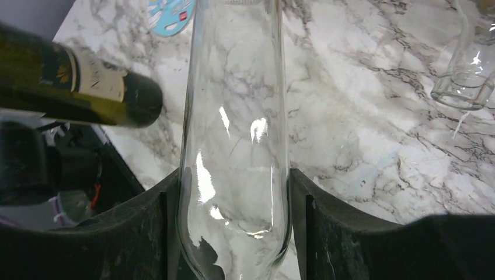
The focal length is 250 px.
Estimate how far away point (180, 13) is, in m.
0.34
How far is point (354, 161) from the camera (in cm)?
24.9
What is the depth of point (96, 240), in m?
0.05
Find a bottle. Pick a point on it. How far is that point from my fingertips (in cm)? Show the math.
Where the fingertips would meet: at (239, 173), depth: about 14.9 cm
Bottle: at (59, 84), depth: about 22.0 cm
Forward = object depth - fingertip depth = 22.0 - 14.9 = 7.1 cm
Right of the fingertips: about -16.1 cm
Down from the fingertips: about -6.9 cm
Total distance = sqrt(forward^2 + right^2 + down^2) = sqrt(7.1^2 + (-16.1)^2 + (-6.9)^2) = 18.9 cm
